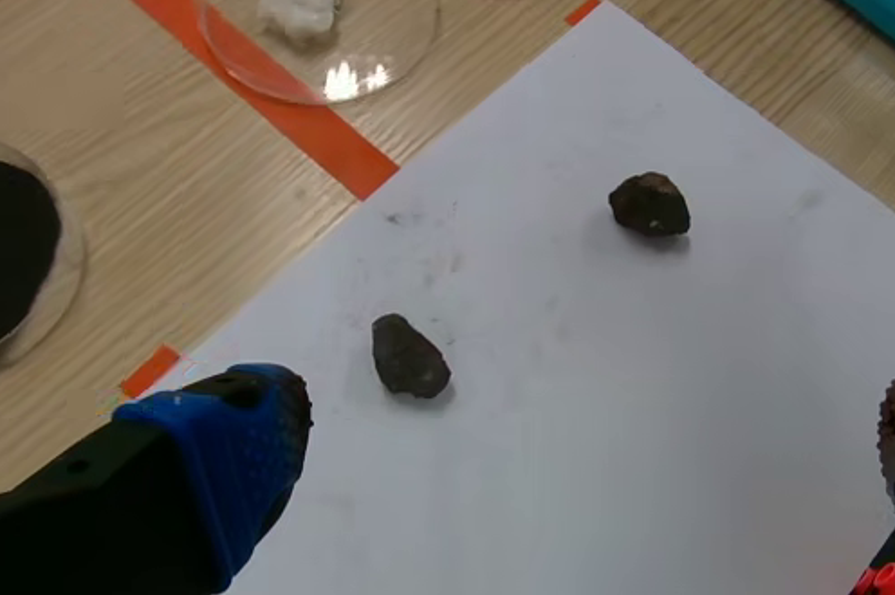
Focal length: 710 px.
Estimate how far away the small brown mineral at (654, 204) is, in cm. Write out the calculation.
True span: about 2.4 cm
Opposite edges: (614, 215), (683, 198)
Span in pixels = sqrt((683 - 614)^2 + (215 - 198)^2) = 71 px
Distance = focal length * true span / span in pixels = 710 * 2.4 / 71 = 24.0 cm
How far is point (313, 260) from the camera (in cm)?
24.3
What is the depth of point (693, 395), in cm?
24.0
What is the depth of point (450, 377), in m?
0.227
